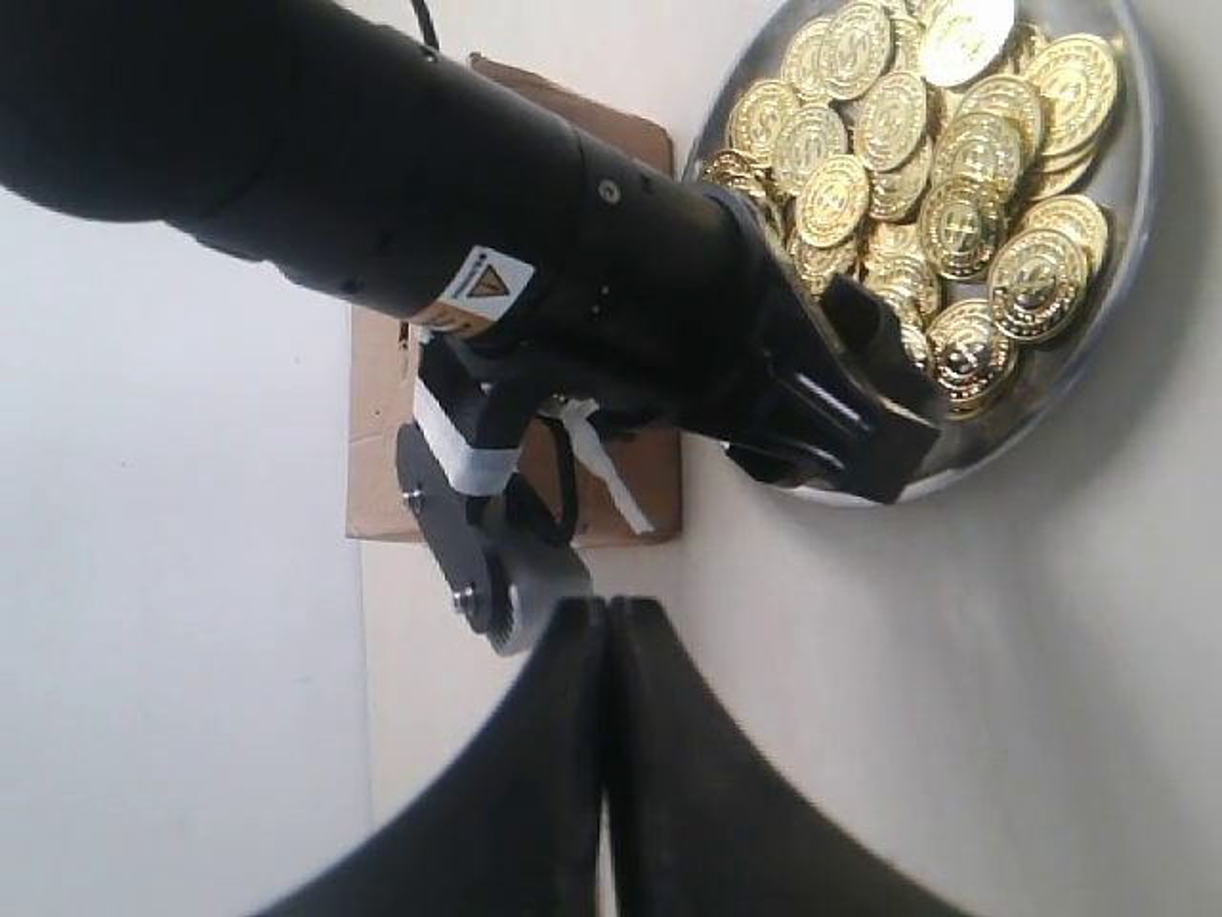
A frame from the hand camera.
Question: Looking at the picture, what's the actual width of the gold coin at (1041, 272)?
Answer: about 29 mm

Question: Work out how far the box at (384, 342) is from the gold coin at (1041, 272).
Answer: about 281 mm

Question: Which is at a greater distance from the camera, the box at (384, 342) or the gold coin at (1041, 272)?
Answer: the box

